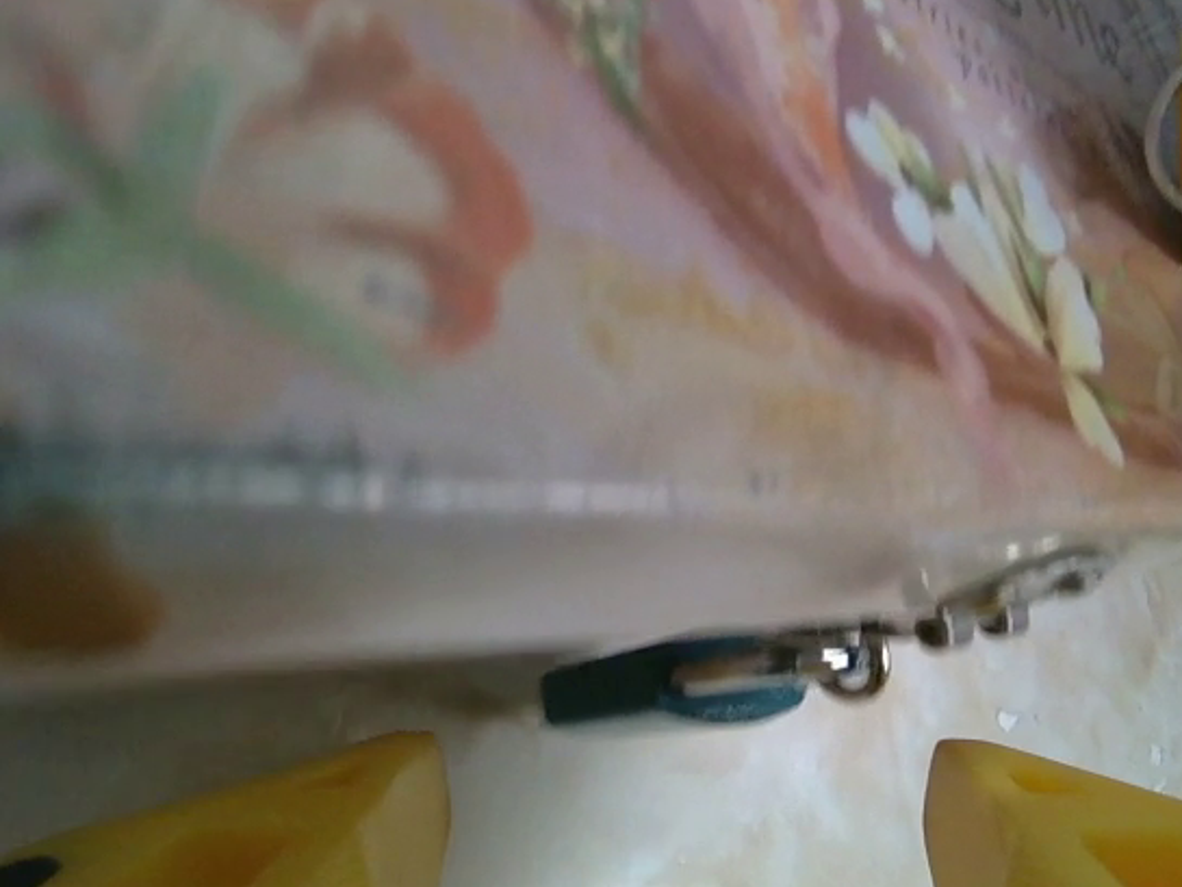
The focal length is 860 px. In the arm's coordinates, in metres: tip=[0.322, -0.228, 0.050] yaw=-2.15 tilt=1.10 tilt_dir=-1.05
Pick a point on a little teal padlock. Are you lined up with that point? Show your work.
Little teal padlock: at (673, 692)
Where the gripper would land, going straight down: (511, 802)
Error right in the picture ≈ -0.001 m
Error up in the picture ≈ 0.009 m
Picture right, in the arm's axes = (cos(yaw), sin(yaw)) = (cos(-2.15), sin(-2.15)) = (-0.547, -0.837)
Picture up, in the arm's axes = (-sin(yaw), cos(yaw)) = (0.837, -0.547)
Move = error right · picture right + error up · picture up = -0.001 · (-0.547, -0.837) + 0.009 · (0.837, -0.547) = (0.008, -0.004) m
Goal = tip + move = (0.322, -0.228) + (0.008, -0.004) = (0.330, -0.232) m
Length of the move = √(0.008² + (-0.004)²) = 0.009 m
Lined up (within 0.02 m)? 0.009 < 0.02, so yes
